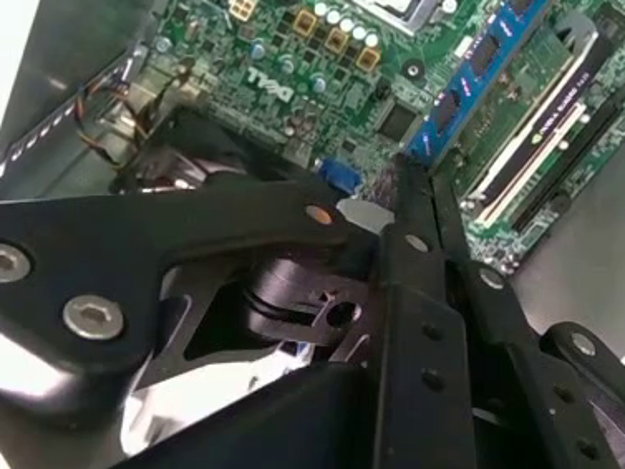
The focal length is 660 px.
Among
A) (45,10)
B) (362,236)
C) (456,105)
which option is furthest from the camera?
(45,10)

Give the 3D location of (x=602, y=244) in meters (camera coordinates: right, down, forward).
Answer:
(0.147, 0.005, 0.321)

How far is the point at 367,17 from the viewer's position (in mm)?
329

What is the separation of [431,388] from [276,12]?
284mm

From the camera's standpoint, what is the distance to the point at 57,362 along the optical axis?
0.068m

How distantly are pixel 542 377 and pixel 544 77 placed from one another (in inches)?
8.37

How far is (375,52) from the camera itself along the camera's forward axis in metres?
0.332

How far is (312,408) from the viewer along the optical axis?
0.261 feet

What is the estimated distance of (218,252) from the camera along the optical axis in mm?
95

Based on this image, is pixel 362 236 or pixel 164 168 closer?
pixel 362 236

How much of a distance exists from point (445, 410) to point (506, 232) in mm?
321

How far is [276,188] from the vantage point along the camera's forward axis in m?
0.115

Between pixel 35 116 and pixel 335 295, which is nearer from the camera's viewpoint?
pixel 335 295

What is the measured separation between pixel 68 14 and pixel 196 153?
0.260 ft

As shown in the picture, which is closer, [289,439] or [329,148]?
[289,439]

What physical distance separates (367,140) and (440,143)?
20.1 cm

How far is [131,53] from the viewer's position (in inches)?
13.89

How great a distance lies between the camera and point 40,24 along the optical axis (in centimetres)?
21.4

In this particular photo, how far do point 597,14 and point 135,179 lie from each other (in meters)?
0.233

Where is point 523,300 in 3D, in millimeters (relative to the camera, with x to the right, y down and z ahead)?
(123, 39, 374)

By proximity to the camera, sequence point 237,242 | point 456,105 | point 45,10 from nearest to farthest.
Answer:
point 237,242
point 456,105
point 45,10

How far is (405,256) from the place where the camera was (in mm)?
122

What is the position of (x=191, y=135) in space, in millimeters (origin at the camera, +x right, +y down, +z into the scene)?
(-54, -45, 300)
